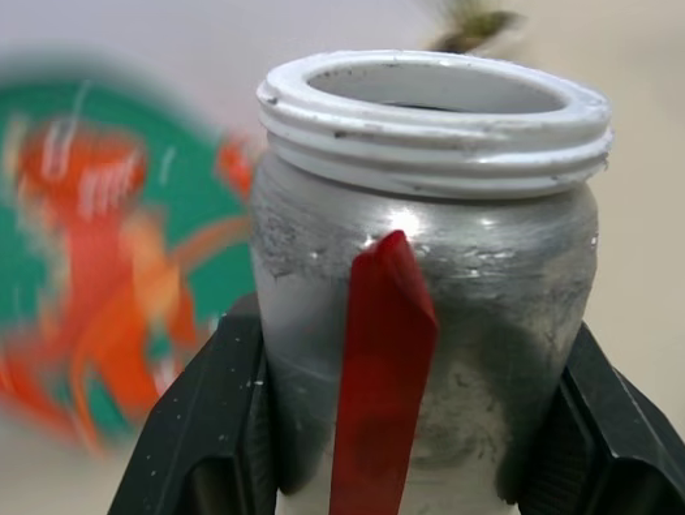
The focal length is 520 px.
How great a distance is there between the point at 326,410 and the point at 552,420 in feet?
0.10

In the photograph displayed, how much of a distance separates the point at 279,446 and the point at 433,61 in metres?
0.06

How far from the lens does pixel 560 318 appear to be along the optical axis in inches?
2.34

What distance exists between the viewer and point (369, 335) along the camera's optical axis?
5.6cm

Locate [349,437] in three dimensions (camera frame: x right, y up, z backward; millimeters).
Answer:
(1, -21, -60)

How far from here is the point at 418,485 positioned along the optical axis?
64 millimetres

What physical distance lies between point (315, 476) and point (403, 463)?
0.043 ft

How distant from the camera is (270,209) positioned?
62mm

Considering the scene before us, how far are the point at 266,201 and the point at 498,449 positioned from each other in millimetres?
42

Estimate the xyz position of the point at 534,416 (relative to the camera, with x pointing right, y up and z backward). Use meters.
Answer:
(0.024, -0.020, -0.064)

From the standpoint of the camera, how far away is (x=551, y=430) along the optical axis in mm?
66

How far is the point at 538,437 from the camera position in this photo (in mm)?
68

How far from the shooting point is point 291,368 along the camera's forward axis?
0.06 meters

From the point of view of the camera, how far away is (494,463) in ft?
0.21

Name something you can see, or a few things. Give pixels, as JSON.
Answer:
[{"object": "small translucent grey-white plastic jar", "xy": [425, 292]}]
